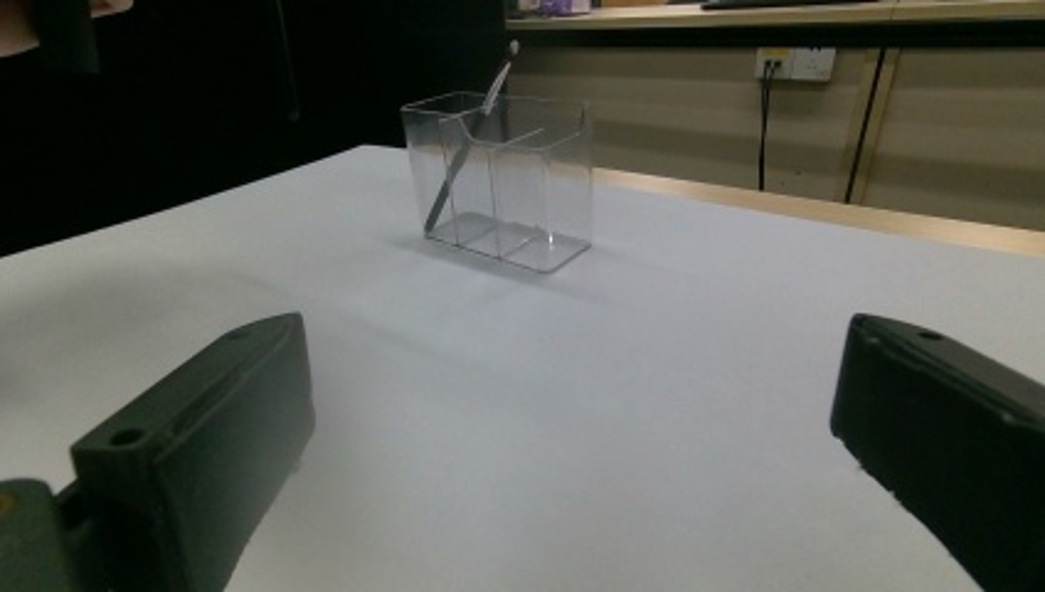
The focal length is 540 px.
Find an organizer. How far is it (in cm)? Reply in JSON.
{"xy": [506, 178], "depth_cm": 33.9}
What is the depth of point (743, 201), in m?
0.50
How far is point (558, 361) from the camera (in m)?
0.28
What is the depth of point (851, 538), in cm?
18.0
